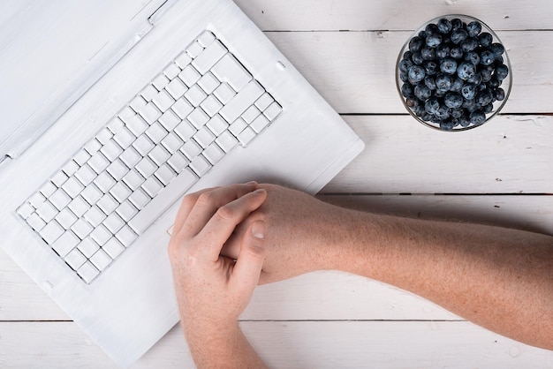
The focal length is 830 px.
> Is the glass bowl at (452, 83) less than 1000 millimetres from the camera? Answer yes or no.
yes
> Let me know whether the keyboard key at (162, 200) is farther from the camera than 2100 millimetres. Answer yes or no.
no
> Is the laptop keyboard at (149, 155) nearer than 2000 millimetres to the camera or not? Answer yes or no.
yes
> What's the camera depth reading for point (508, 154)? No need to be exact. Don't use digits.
nine hundred fifty-six millimetres
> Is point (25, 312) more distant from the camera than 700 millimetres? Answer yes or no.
yes
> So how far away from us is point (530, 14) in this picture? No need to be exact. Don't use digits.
nine hundred thirty-eight millimetres
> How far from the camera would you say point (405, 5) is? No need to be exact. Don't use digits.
nine hundred thirty-eight millimetres
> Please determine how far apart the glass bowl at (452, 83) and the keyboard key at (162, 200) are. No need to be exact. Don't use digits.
three hundred twenty-seven millimetres
